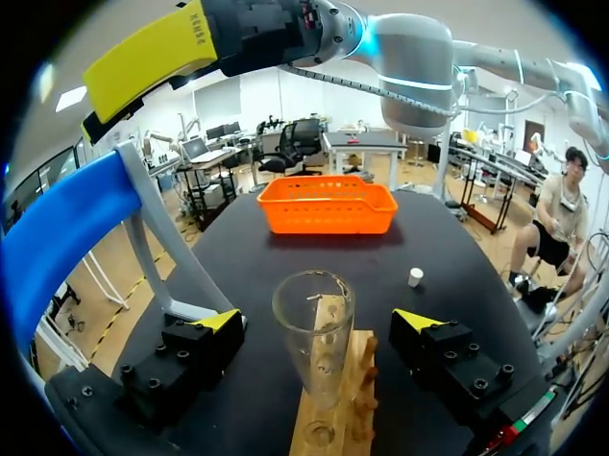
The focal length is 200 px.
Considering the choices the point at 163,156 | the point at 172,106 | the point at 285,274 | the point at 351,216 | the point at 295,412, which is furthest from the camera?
the point at 172,106

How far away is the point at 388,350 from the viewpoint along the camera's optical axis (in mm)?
206

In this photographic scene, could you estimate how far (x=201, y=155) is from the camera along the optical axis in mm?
1958

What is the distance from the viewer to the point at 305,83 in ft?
13.309

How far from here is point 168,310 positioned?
0.270m

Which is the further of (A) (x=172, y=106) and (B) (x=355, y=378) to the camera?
(A) (x=172, y=106)

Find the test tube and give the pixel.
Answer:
(314,329)

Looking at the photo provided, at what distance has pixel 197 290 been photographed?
12.81 inches

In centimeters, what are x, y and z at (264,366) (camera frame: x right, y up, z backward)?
(-5.2, -17.0, -20.7)

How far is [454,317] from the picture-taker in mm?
223

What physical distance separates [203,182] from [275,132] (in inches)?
64.11

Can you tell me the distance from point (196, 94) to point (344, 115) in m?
4.340

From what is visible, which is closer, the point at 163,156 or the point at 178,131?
the point at 163,156

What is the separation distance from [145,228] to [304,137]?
2.843 m

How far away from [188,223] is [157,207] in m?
2.516

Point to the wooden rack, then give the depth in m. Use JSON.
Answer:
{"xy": [352, 410], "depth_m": 0.141}

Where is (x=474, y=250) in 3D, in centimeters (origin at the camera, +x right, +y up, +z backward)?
(38.3, -4.5, -34.2)

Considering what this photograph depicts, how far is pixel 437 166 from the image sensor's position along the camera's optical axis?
372.7 centimetres

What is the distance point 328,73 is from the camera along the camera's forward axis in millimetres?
3853
